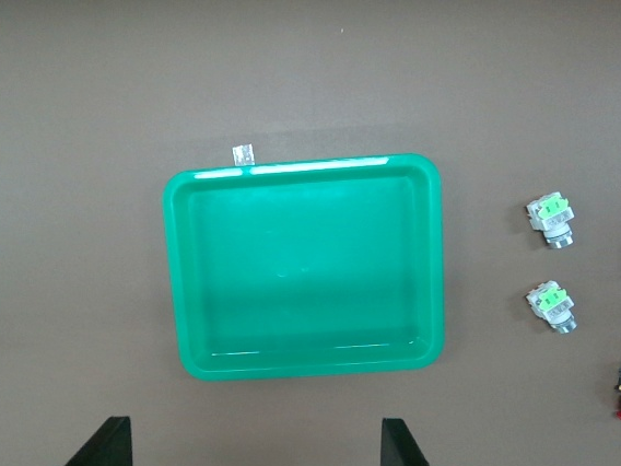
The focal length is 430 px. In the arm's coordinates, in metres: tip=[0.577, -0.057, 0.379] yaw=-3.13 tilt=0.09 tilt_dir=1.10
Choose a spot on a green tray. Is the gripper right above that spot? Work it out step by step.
Green tray: at (306, 272)
Spot straight below the gripper: (288, 266)
Error right in the image ≈ 0.023 m
Error up in the image ≈ -0.009 m
Image right, in the arm's axes = (cos(yaw), sin(yaw)) = (cos(-3.13), sin(-3.13)) = (-1.000, -0.012)
Image up, in the arm's axes = (-sin(yaw), cos(yaw)) = (0.012, -1.000)
Move = error right × image right + error up × image up = 0.023 × (-1.000, -0.012) + (-0.009) × (0.012, -1.000) = (-0.023, 0.009) m
Goal = tip + move = (0.577, -0.057) + (-0.023, 0.009) = (0.554, -0.048) m
Length of the move = √((-0.023)² + 0.009²) = 0.025 m
Lined up (within 0.02 m)? 0.025 ≥ 0.02, so no
